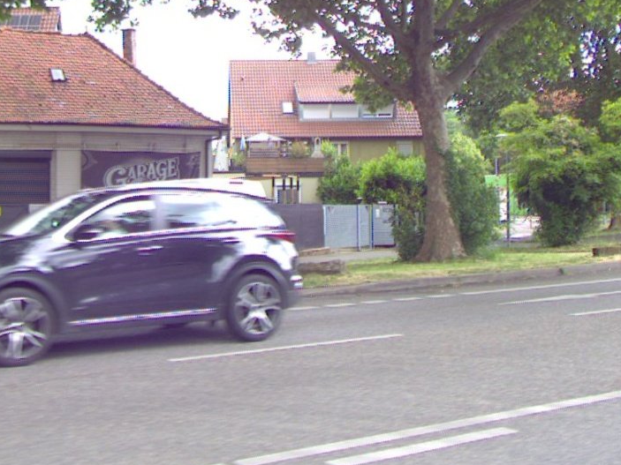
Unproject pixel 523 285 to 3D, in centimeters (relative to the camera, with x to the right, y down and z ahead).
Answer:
(337, 81, 1498)

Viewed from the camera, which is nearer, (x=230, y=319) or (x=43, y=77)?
(x=230, y=319)

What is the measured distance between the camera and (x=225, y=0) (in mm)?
20680

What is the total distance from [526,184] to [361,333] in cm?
2385

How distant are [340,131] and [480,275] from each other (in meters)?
44.1

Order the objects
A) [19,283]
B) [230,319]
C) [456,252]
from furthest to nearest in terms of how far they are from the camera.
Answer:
1. [456,252]
2. [230,319]
3. [19,283]

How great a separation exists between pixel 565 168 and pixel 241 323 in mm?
22663

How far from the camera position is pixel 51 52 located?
27365mm

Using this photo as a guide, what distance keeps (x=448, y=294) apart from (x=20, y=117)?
15665 mm

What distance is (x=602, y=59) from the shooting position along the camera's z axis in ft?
142

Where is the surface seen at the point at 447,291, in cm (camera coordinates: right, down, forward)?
(205, 86, 1408)

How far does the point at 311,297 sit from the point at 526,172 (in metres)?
23.7

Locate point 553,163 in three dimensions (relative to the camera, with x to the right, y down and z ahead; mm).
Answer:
(7915, -2242, 30656)

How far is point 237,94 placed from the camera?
61295 mm

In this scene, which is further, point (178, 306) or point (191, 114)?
point (191, 114)

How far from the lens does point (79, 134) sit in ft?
84.5

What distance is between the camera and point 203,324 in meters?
10.2

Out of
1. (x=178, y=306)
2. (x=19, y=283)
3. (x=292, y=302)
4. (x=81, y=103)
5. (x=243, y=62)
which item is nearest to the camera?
(x=19, y=283)

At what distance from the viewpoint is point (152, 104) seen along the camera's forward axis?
27.3m

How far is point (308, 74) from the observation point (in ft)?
208

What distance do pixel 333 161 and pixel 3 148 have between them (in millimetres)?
30087

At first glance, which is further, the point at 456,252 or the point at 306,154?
the point at 306,154

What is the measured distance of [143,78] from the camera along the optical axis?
28134 millimetres
